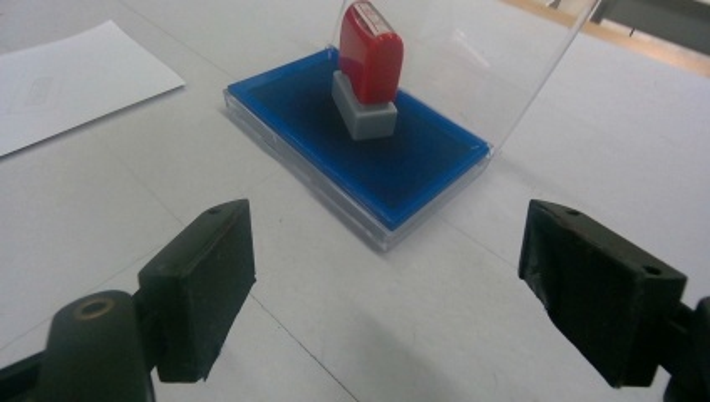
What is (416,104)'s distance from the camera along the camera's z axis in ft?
0.71

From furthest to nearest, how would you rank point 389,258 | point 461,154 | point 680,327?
point 461,154 → point 389,258 → point 680,327

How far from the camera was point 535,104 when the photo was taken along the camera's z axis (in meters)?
0.26

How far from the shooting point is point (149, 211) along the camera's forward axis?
17.1cm

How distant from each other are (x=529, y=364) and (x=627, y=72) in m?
0.29

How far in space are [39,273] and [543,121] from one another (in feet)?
0.95

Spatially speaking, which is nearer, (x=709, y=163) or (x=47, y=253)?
(x=47, y=253)

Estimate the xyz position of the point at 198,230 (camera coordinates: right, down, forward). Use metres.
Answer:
(-0.034, 0.007, 0.080)

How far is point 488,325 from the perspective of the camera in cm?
15.2

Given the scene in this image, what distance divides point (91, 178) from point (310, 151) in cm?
11.0

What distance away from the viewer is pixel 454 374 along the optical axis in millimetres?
138

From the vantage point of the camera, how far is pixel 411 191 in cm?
17.5

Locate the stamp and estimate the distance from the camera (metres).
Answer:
[369,67], 0.167 metres

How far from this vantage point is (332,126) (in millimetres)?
200

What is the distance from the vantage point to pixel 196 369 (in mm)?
68

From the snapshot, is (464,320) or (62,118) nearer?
(464,320)

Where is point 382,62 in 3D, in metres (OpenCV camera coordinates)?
(0.013, -0.063, 0.167)

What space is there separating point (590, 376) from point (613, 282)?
10.2 centimetres
